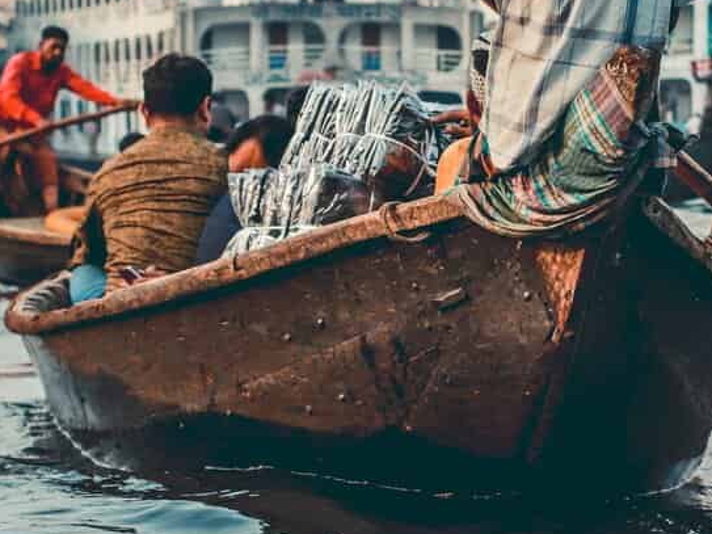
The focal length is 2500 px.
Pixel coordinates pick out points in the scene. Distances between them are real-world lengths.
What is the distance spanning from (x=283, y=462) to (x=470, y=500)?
2.65 feet

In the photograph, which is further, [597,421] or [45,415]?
[45,415]

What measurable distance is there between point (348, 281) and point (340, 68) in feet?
172

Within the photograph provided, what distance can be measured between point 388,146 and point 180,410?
1235 millimetres

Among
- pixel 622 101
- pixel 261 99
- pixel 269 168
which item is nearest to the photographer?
pixel 622 101

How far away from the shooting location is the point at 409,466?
8000mm

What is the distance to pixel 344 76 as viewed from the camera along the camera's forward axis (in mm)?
58344

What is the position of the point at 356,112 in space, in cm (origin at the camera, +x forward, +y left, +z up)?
(926, 0, 57)

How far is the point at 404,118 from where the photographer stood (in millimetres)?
9359

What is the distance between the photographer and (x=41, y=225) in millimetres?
18743

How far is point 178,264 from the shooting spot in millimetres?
9830

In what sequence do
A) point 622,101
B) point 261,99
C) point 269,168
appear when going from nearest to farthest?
point 622,101
point 269,168
point 261,99

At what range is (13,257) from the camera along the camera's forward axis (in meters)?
18.8

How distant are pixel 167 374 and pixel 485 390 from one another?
1.58 m

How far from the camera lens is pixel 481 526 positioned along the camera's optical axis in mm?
7694

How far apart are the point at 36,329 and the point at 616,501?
2586 millimetres

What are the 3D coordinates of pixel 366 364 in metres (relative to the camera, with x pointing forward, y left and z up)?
(7.80, -0.03, -0.30)

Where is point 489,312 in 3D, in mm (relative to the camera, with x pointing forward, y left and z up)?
(7347, -393, -135)

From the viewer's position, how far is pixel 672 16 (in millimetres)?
7183

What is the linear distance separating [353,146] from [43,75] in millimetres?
9416

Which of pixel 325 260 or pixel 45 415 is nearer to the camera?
pixel 325 260

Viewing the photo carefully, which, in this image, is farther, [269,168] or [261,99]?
[261,99]

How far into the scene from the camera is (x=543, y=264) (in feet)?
23.5
